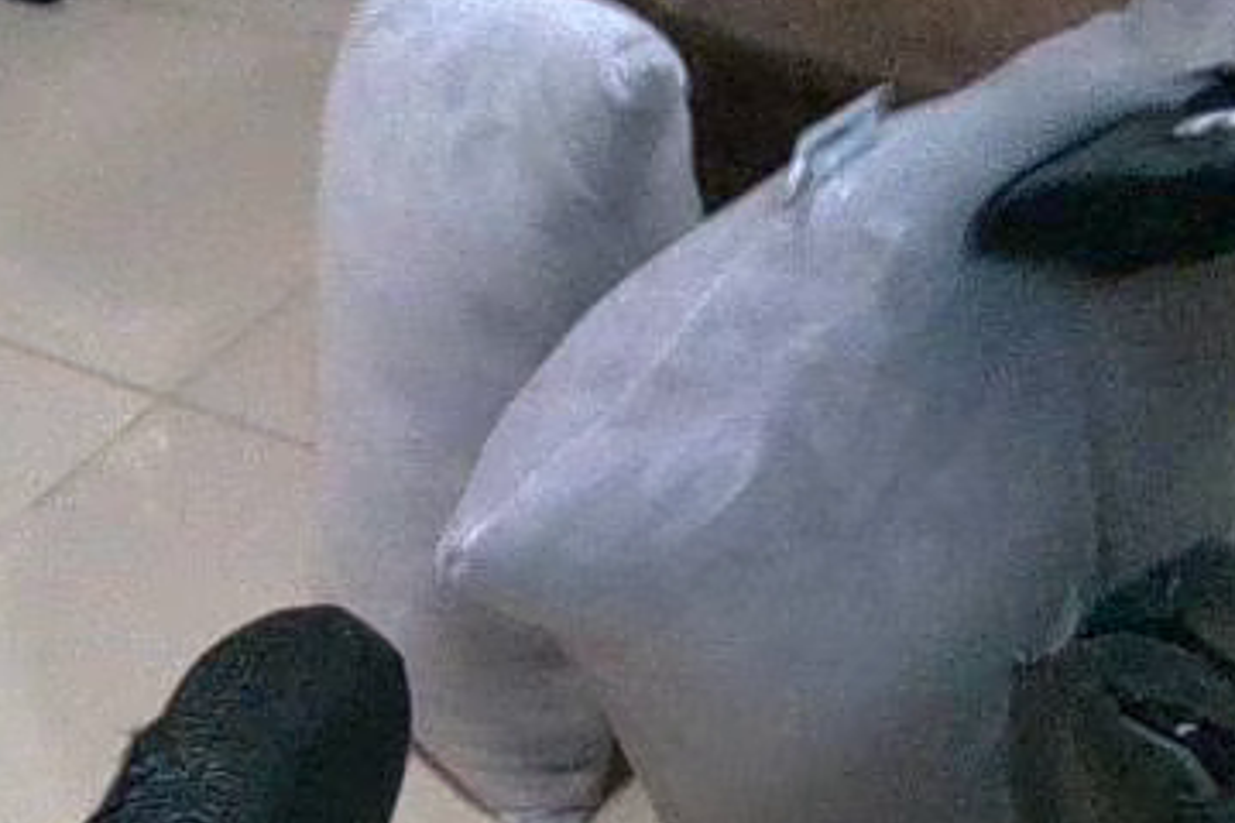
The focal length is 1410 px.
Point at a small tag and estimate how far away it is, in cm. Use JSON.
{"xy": [838, 135], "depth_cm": 30.2}
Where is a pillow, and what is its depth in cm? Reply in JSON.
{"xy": [506, 169], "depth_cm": 54.7}
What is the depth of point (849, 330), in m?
0.304
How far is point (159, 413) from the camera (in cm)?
102.3
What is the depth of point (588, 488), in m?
0.304
